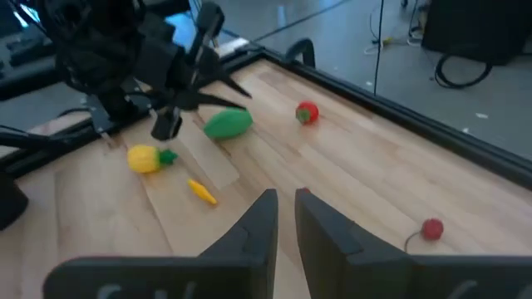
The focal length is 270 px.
sensor-to-small red berry near (433, 224) distance ... 29 centimetres
the small red berry near (433, 224) alignment move from the gripper's centerline ... 18 centimetres to the right / 12 centimetres down
